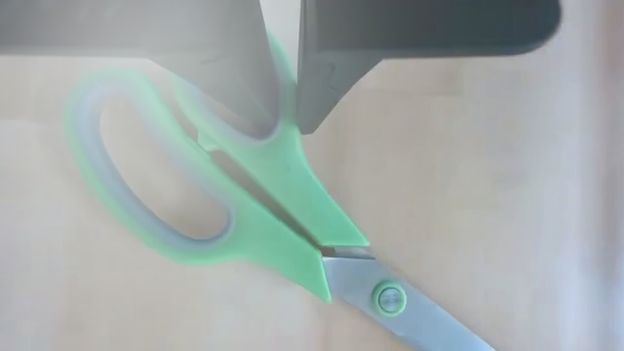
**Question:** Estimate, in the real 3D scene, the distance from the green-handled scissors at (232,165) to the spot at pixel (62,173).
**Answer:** 6 centimetres.

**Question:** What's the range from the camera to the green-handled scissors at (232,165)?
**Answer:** 10 centimetres.

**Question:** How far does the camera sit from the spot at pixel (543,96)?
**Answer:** 11 centimetres.

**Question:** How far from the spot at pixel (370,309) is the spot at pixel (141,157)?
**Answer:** 9 centimetres.

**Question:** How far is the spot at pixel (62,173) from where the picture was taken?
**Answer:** 10 centimetres.

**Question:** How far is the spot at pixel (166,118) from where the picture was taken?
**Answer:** 10 centimetres.

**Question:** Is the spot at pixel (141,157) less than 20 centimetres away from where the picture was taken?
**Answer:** Yes.

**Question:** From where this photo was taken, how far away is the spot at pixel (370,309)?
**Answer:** 10 centimetres.

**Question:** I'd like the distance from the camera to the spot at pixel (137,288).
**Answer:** 10 centimetres.

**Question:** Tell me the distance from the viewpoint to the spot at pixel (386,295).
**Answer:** 10 centimetres.

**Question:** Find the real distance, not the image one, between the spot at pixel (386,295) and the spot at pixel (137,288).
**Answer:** 8 centimetres.

